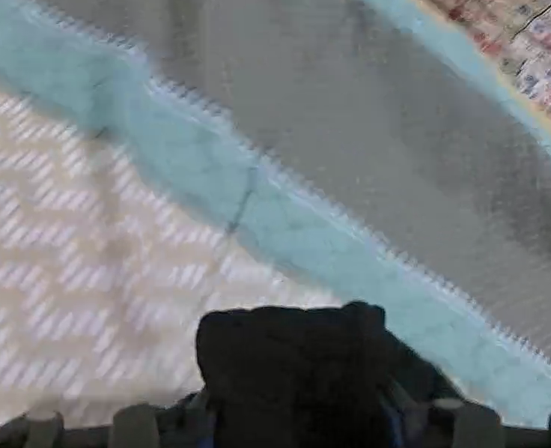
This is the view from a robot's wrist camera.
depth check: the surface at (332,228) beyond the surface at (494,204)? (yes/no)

No.

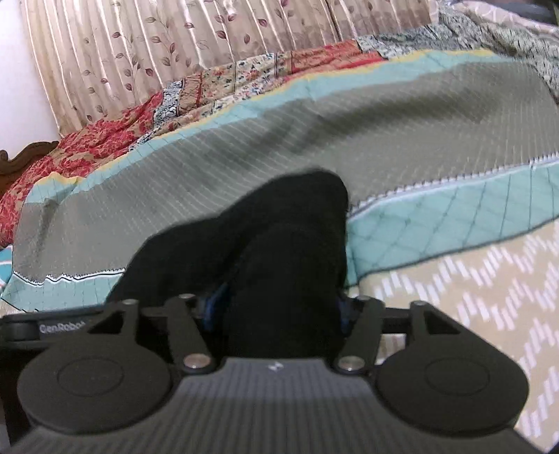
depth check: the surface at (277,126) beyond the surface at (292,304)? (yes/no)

Yes.

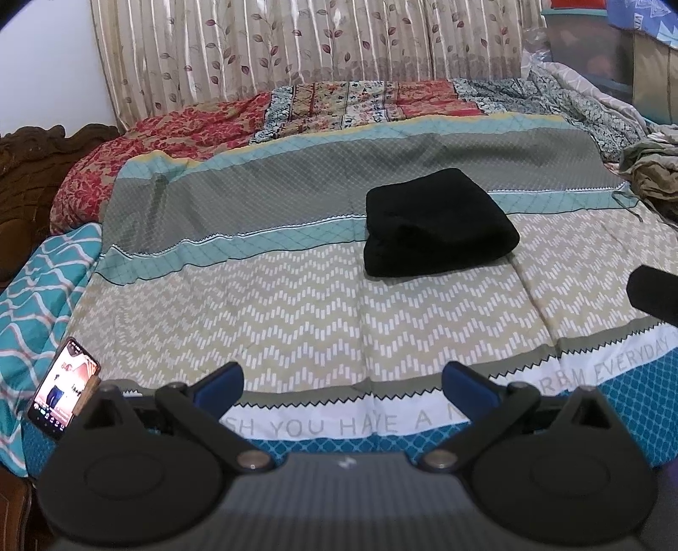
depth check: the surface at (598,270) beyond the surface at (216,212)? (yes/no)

No.

